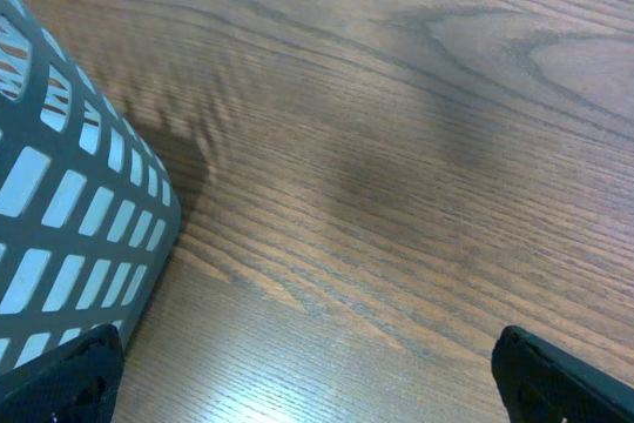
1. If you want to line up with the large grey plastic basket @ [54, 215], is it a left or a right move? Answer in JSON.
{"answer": "left"}
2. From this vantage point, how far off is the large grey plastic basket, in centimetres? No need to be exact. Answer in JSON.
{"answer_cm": 15}
